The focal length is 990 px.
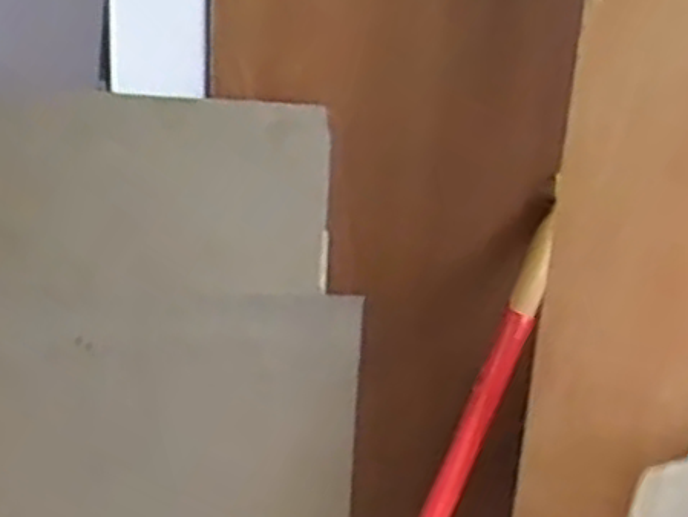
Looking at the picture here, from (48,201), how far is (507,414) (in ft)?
1.710

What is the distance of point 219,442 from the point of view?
1049 millimetres

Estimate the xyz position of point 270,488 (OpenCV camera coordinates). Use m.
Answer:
(-0.079, 0.248, 1.069)

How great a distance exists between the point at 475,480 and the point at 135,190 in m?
0.484

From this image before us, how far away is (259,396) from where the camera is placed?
1035 millimetres

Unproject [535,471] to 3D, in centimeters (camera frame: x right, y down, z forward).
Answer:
(17.6, 19.5, 89.8)

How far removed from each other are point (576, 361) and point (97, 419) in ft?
1.598

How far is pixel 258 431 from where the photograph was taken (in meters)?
1.048

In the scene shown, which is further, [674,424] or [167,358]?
[167,358]

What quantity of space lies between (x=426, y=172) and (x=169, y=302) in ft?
0.954

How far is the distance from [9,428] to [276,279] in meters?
0.309

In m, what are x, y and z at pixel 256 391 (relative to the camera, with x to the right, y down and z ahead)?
(-0.090, 0.139, 1.033)

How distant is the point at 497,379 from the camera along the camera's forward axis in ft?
3.215

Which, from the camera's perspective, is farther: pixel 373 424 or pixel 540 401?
pixel 373 424

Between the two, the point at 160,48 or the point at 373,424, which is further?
the point at 373,424

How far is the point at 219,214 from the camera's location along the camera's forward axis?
95.4 centimetres

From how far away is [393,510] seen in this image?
1.072 metres

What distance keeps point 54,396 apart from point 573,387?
0.515 meters

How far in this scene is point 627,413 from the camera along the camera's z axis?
0.923 metres

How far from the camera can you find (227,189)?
942 mm

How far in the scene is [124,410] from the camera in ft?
3.372
